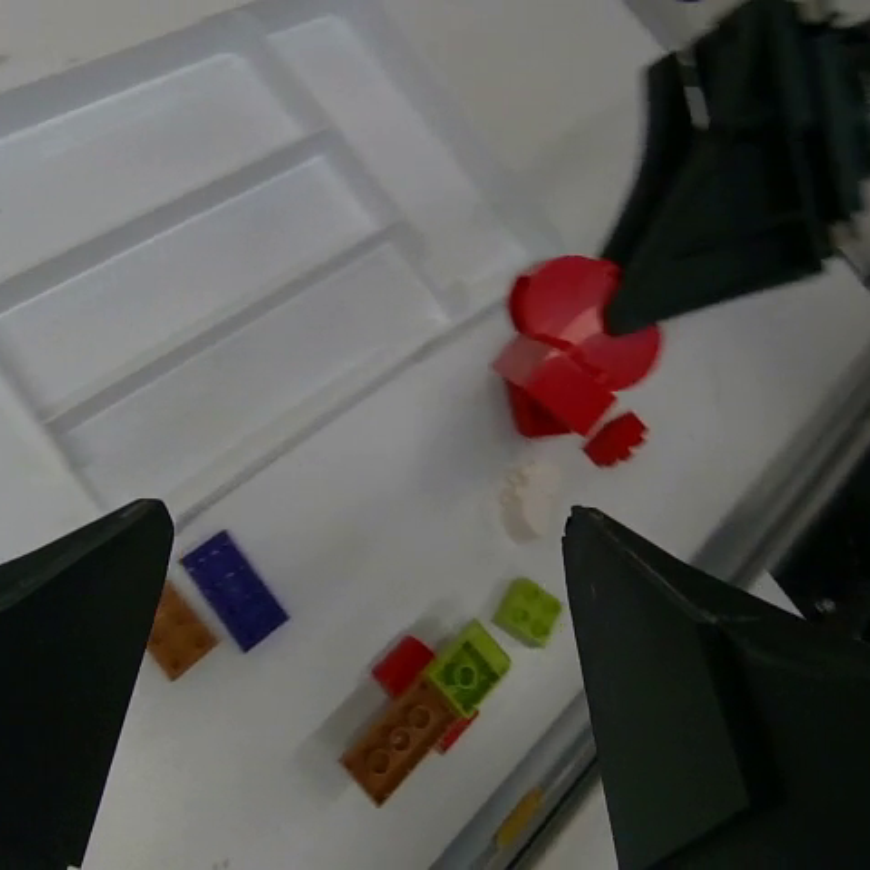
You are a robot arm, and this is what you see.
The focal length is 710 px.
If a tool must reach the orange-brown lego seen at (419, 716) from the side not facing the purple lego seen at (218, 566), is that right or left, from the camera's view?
Right.

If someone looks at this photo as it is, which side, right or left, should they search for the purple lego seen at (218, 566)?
Left.

